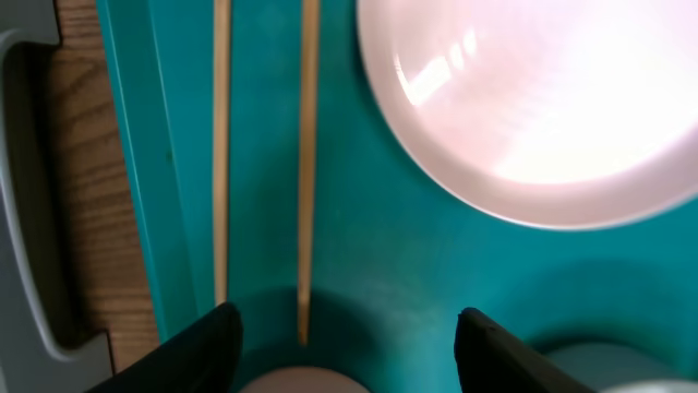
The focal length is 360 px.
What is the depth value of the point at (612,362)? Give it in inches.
Somewhere near 7 in.

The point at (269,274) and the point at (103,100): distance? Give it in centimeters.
My estimate is 12 cm.

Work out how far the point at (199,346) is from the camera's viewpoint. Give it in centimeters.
The depth is 7 cm.

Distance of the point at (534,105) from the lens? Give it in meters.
That's 0.16 m.

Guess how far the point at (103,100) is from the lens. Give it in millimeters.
It's about 175 mm away.

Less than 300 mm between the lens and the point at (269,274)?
Yes

